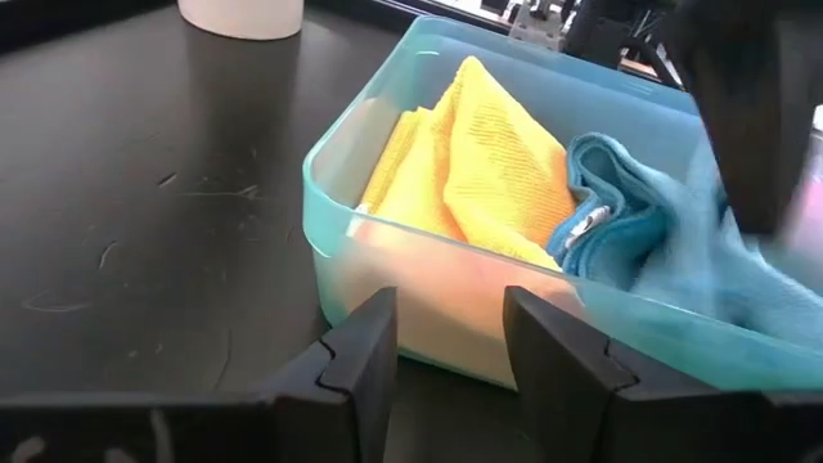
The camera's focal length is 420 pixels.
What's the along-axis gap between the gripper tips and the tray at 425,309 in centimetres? 1.8 centimeters.
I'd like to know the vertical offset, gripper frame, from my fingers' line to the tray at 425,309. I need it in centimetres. 1.1 centimeters down.
